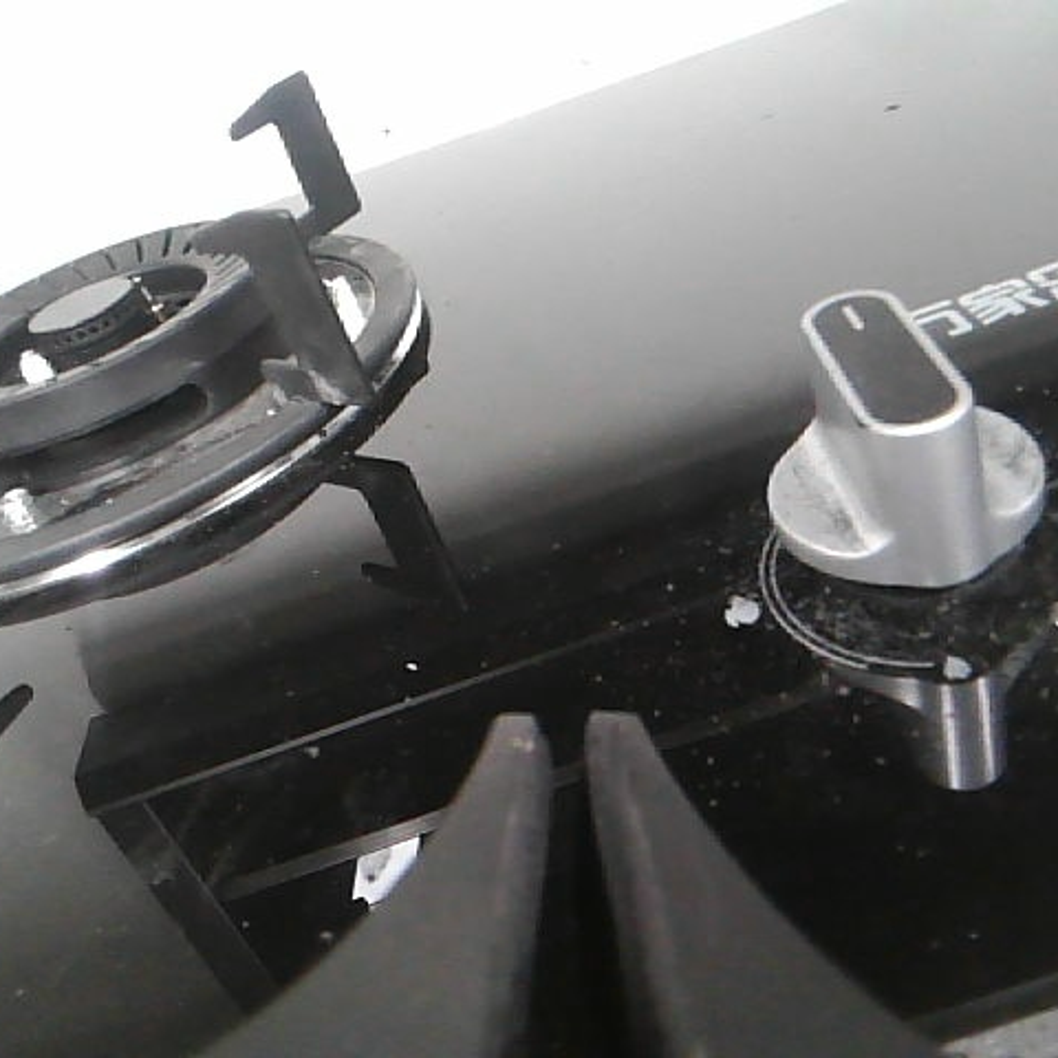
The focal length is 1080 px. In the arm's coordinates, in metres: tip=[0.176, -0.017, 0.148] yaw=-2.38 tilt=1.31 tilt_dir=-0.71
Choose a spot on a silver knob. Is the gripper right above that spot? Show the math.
Silver knob: pixel (907, 486)
Going straight down, the gripper lands at: (656, 986)
Offset right in the picture ≈ 0.048 m
Offset up in the picture ≈ 0.053 m
Picture right, in the arm's axes = (cos(yaw), sin(yaw)) = (cos(-2.38), sin(-2.38)) = (-0.724, -0.690)
Picture up, in the arm's axes = (-sin(yaw), cos(yaw)) = (0.690, -0.724)
Move = offset right · picture right + offset up · picture up = 0.048 · (-0.724, -0.690) + 0.053 · (0.690, -0.724) = (0.002, -0.071) m
Target = tip + move = (0.176, -0.017) + (0.002, -0.071) = (0.178, -0.088) m
Length of the move = √(0.002² + (-0.071)²) = 0.071 m
Lined up (within 0.02 m)? 0.071 ≥ 0.02, so no
